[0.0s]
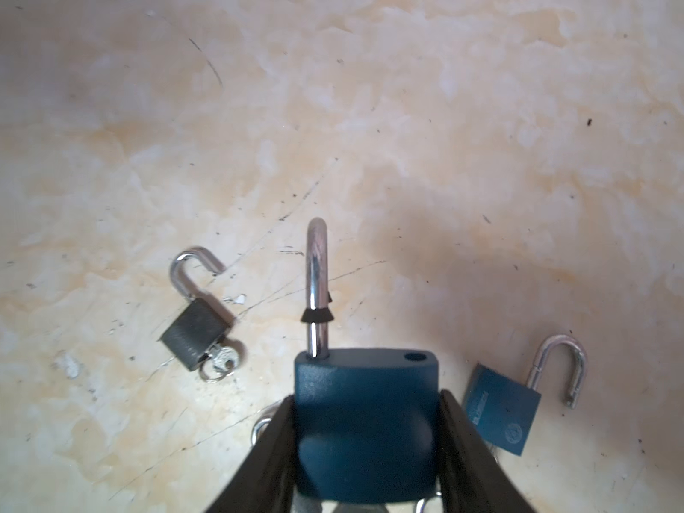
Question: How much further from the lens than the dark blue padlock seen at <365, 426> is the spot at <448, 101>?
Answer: 0.113 m

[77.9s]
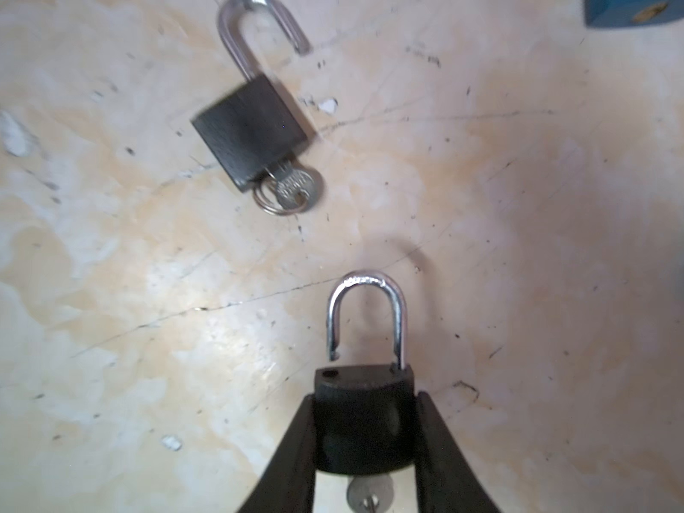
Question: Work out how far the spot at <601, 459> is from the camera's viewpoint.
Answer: 0.124 m

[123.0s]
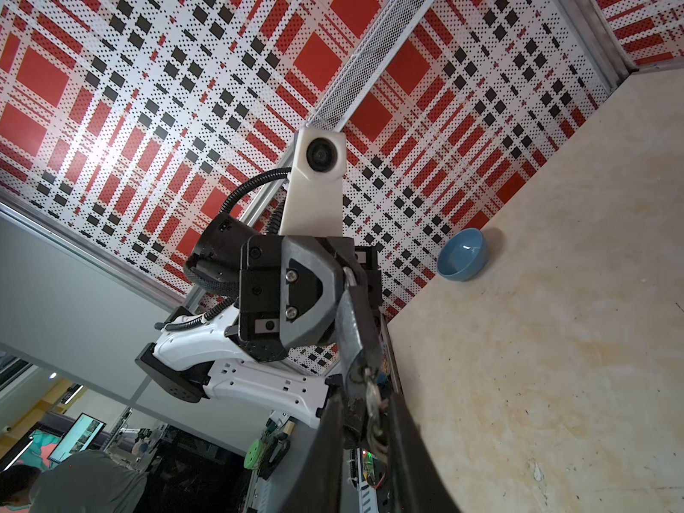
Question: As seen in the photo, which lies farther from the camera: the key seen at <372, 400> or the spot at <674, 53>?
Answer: the spot at <674, 53>

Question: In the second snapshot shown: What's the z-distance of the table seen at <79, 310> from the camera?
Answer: 0.120 m

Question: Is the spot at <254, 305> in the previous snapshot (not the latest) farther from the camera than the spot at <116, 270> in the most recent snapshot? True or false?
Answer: false

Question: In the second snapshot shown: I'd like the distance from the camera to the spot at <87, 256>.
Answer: 0.119 m

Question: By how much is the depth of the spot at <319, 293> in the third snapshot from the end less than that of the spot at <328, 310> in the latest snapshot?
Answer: 0.048 m

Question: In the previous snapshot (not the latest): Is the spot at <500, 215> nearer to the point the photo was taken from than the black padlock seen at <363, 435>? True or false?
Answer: false

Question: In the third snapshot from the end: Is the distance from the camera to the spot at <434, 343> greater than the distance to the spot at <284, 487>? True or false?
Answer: true

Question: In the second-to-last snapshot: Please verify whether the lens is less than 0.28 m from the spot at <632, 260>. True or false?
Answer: true

